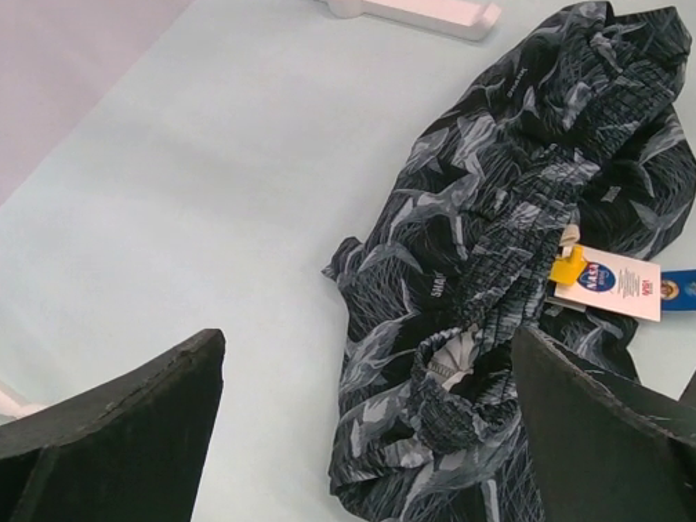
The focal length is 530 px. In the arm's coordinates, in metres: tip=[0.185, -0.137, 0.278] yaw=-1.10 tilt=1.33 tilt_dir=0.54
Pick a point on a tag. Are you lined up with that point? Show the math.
Tag: at (687, 289)
Going straight down, the gripper lands at: (457, 434)
Offset right in the picture ≈ 0.162 m
Offset up in the picture ≈ 0.100 m
Picture right, in the arm's axes = (cos(yaw), sin(yaw)) = (cos(-1.10), sin(-1.10)) = (0.454, -0.891)
Picture up, in the arm's axes = (-sin(yaw), cos(yaw)) = (0.891, 0.454)
Move = offset right × picture right + offset up × picture up = 0.162 × (0.454, -0.891) + 0.100 × (0.891, 0.454) = (0.163, -0.099) m
New position = tip + move = (0.185, -0.137) + (0.163, -0.099) = (0.348, -0.236) m
Length of the move = √(0.163² + (-0.099)²) = 0.191 m
Lined up (within 0.02 m)? 0.191 ≥ 0.02, so no
